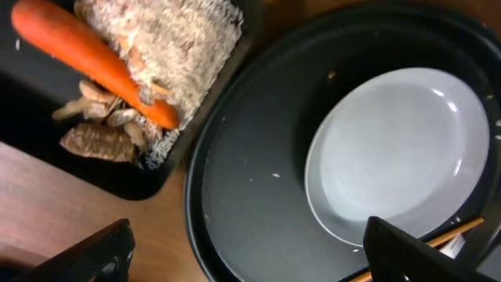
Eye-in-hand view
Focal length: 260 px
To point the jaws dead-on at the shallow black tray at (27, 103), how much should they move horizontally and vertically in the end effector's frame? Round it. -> Left: 0.18 m, up: 0.01 m.
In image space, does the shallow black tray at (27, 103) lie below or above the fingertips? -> Above.
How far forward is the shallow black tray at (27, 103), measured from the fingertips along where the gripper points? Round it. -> 0.13 m.
